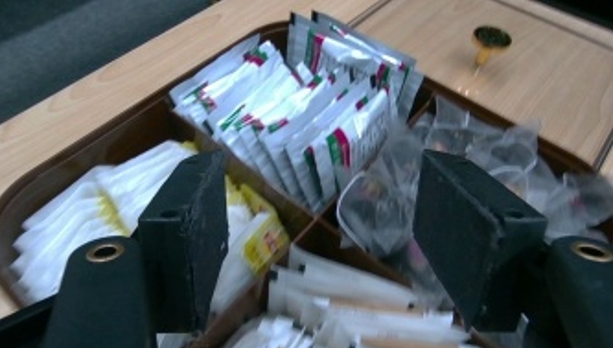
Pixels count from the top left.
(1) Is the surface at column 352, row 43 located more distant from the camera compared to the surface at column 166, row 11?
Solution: No.
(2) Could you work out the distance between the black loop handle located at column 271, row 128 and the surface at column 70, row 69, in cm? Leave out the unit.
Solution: No black loop handle in view.
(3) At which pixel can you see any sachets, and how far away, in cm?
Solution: column 310, row 116, 24.0 cm
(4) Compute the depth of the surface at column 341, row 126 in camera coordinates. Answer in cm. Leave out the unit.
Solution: 22.7
